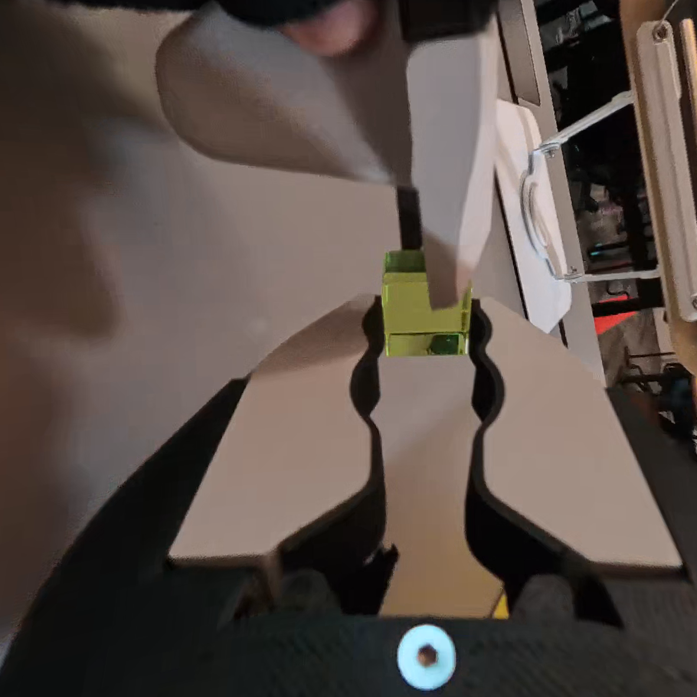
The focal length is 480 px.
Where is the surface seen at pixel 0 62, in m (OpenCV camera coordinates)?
(-0.087, -0.075, 0.138)

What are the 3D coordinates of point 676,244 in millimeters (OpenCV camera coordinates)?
(244, -76, 309)

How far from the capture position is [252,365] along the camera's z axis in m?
0.187

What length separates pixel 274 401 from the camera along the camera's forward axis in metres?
0.094

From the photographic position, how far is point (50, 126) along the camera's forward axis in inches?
5.72

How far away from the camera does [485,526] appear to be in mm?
72

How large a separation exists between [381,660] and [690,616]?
1.50 inches

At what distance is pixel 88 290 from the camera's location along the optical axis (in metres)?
0.149

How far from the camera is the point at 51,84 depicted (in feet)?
0.481

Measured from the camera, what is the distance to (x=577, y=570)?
60 mm

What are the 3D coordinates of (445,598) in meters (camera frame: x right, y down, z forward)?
(0.059, 0.141, 0.268)

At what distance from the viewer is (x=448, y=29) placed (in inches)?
2.89

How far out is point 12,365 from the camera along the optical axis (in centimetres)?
13.5

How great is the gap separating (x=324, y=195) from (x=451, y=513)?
19.4 centimetres
